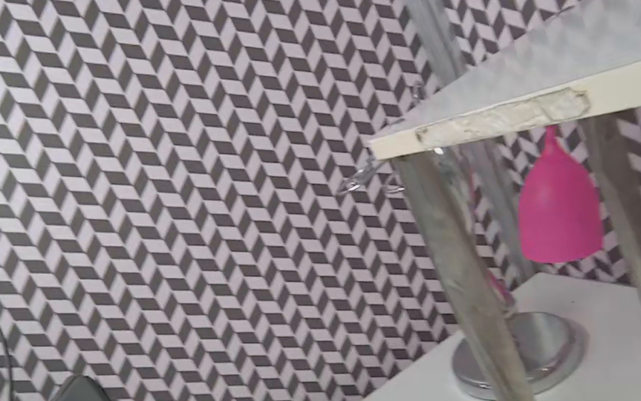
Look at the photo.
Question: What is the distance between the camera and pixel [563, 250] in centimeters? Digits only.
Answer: 60.0

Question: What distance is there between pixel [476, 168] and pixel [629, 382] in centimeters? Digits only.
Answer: 40.7

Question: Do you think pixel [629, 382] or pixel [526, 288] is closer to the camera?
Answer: pixel [629, 382]

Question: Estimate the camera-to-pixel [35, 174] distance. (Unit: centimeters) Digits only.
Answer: 58.7

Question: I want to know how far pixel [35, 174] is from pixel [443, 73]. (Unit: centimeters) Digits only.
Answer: 60.2

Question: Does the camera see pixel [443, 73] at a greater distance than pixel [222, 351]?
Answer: Yes.

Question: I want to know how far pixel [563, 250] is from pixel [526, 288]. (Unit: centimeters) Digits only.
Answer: 20.1

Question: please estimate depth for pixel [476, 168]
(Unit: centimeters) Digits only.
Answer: 82.3

